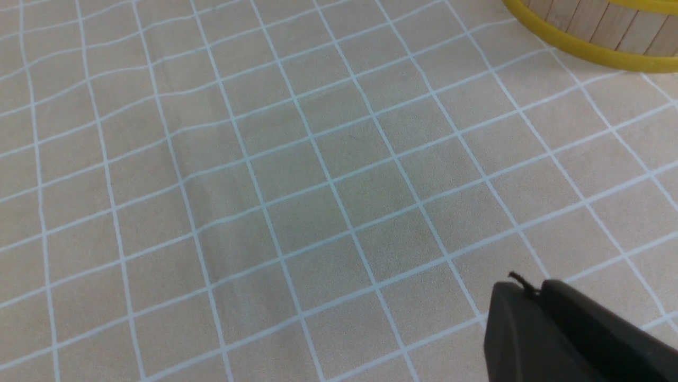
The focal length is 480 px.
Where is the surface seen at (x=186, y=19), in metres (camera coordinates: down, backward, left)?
(-0.153, -0.415, 0.135)

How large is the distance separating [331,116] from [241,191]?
0.285 feet

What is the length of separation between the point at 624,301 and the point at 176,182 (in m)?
0.296

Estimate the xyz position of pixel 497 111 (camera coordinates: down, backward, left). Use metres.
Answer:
(-0.062, -0.346, -0.112)

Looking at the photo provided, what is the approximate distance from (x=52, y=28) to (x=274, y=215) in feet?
0.926

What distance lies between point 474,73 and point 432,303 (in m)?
0.180

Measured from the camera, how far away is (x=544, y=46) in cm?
36.8

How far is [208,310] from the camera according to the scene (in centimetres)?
29.6

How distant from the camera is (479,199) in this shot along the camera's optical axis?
316 mm

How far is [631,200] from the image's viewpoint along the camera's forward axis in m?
0.307

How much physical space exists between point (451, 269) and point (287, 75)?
0.647ft

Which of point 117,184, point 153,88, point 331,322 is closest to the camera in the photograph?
point 331,322

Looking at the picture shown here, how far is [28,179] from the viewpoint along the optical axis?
35.3 centimetres

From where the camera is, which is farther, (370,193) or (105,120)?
(105,120)

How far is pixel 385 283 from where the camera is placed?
295 millimetres

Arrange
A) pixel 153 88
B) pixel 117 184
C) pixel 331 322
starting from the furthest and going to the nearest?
pixel 153 88 → pixel 117 184 → pixel 331 322

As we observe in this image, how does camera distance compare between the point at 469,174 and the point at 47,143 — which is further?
the point at 47,143

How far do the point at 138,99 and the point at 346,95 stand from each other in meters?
0.164

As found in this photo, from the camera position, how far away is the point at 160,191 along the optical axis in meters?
0.338

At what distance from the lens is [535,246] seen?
298 millimetres

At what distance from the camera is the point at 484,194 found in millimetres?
317

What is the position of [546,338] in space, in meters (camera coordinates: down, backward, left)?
(0.025, -0.086, -0.036)

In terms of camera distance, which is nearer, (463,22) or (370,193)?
(370,193)
